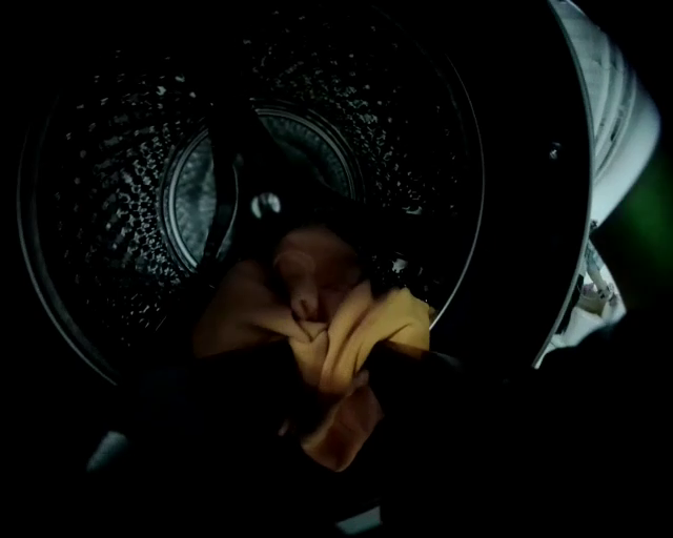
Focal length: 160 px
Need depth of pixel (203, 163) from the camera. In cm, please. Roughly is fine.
about 26 cm
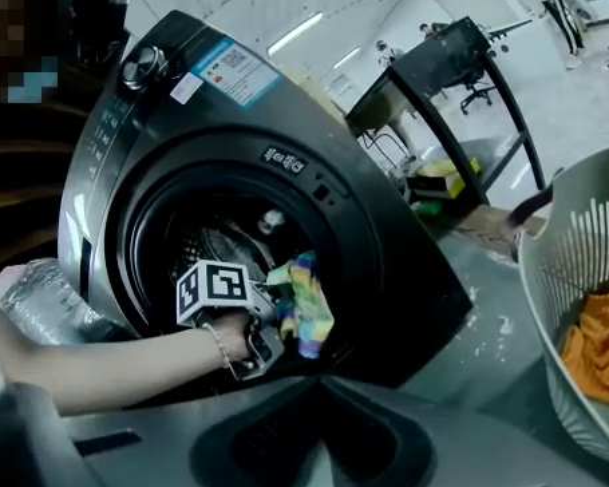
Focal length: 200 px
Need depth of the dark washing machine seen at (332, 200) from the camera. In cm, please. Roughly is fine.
about 28 cm
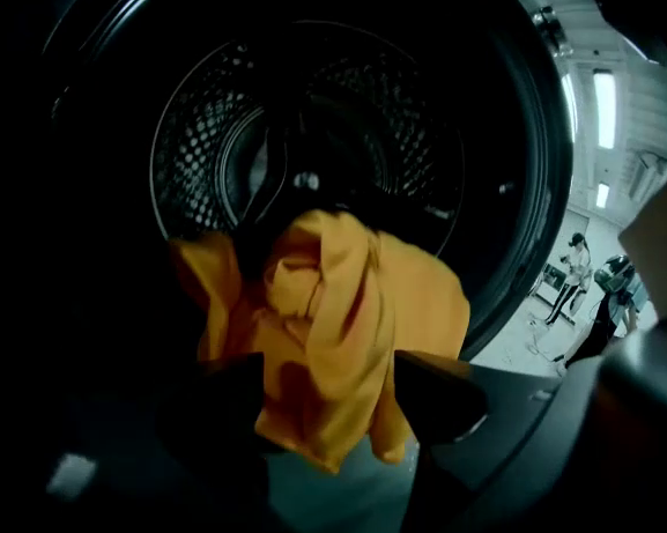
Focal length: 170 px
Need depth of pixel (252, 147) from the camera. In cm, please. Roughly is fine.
about 39 cm
